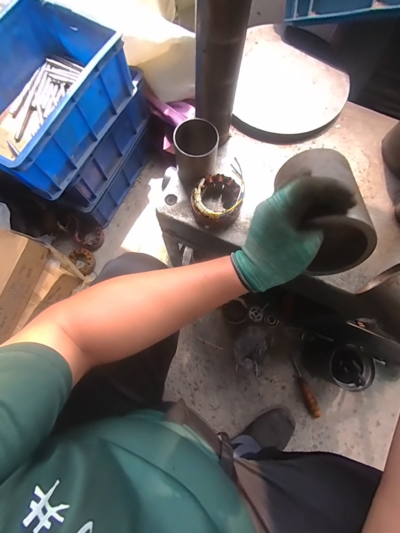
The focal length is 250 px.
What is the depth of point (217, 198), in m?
0.406
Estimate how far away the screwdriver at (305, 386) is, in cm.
78.0
